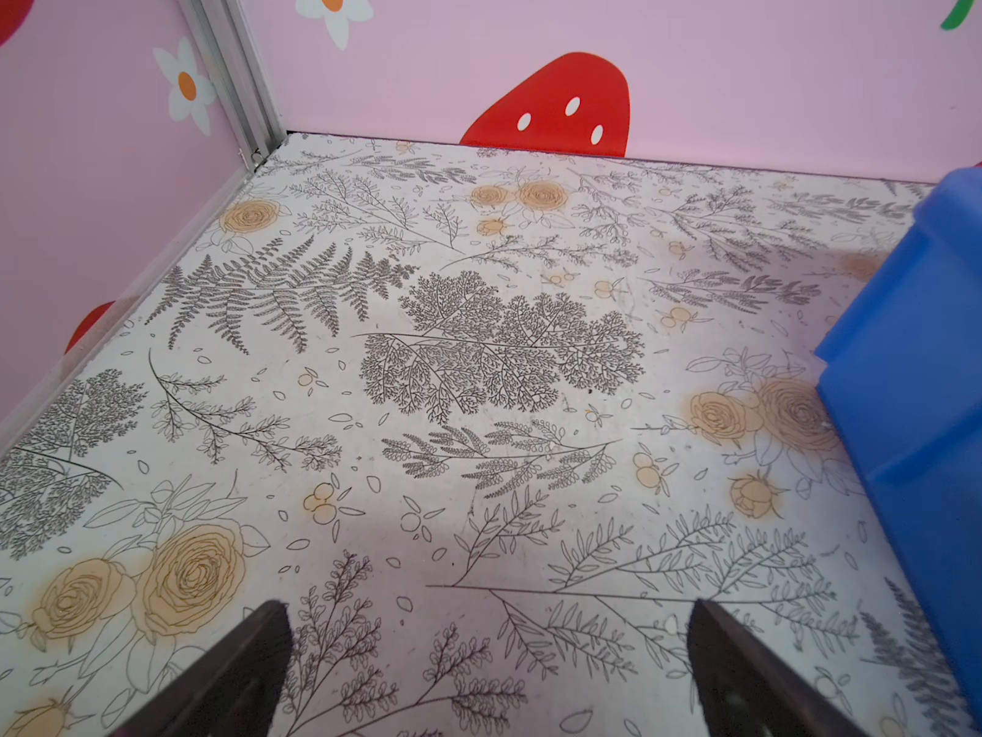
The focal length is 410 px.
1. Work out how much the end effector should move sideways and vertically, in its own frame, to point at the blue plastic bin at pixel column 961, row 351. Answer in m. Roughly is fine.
right: 0.16 meters, up: 0.04 meters
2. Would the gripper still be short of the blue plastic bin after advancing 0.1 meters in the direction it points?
no
